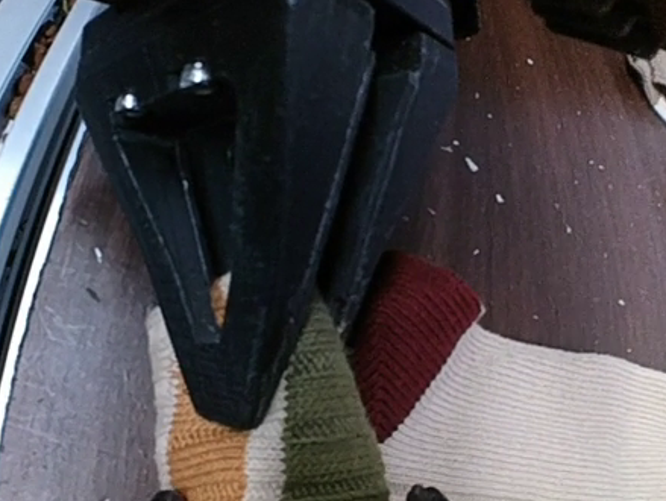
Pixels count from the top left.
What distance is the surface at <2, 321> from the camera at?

0.113 metres

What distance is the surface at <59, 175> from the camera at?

0.132 metres

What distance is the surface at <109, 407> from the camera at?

0.112 metres

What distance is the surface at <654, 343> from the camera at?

0.172 metres

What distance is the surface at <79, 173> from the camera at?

0.133 metres

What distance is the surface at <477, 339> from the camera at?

0.146 metres

